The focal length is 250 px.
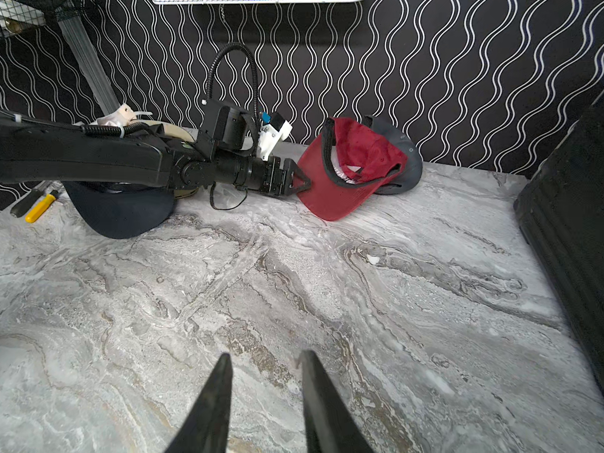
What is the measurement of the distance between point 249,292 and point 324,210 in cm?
21.6

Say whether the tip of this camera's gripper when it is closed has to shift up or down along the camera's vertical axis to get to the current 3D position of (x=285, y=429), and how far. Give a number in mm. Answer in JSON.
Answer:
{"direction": "down", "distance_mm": 174}

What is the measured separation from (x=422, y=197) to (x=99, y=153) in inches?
23.08

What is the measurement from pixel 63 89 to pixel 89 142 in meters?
0.616

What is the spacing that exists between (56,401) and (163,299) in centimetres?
16.9

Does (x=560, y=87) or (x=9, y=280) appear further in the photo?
(x=560, y=87)

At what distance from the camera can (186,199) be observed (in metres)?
0.547

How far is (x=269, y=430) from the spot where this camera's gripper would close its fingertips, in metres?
0.270

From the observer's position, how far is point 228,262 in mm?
445

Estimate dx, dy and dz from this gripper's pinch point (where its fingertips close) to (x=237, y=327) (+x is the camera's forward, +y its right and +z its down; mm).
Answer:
(278, -87, 93)

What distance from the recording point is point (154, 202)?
0.472 metres

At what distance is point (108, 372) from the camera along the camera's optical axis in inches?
12.64

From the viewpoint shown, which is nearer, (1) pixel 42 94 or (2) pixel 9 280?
(2) pixel 9 280

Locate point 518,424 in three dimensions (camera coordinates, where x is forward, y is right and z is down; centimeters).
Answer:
(32.9, 24.4, 21.0)

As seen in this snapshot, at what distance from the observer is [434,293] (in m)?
0.429

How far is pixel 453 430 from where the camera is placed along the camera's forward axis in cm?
31.9

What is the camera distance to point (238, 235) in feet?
1.596

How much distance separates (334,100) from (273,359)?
1.787 feet

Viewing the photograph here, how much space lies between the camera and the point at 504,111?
1.864ft

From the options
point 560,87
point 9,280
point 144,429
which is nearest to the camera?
point 144,429

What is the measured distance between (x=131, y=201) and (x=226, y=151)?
207 millimetres

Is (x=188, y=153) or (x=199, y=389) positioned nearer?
(x=199, y=389)

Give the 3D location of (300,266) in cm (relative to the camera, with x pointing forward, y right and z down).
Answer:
(44.8, -0.6, 6.5)

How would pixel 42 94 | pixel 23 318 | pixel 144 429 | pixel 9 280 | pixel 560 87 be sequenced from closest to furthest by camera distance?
pixel 144 429 < pixel 23 318 < pixel 9 280 < pixel 560 87 < pixel 42 94

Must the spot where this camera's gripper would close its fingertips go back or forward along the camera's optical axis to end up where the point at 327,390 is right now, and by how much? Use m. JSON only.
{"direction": "back", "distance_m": 0.020}

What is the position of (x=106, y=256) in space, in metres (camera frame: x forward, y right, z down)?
(0.439, -0.373, 0.054)

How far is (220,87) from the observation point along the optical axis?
673 mm
